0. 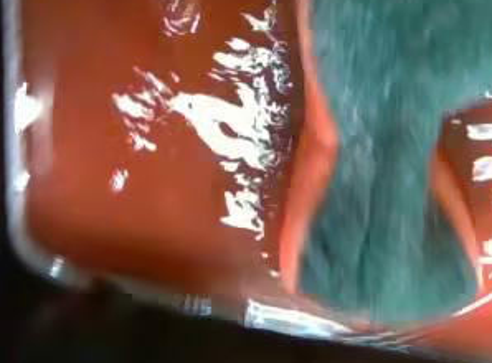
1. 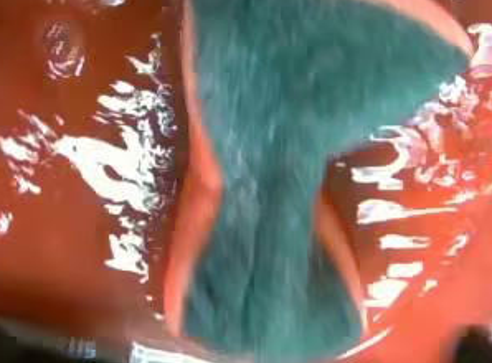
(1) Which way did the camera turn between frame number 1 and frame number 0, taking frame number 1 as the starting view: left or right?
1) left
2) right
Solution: 1)
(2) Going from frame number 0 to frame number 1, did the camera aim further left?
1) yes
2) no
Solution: 2)
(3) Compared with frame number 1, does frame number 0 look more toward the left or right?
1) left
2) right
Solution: 1)
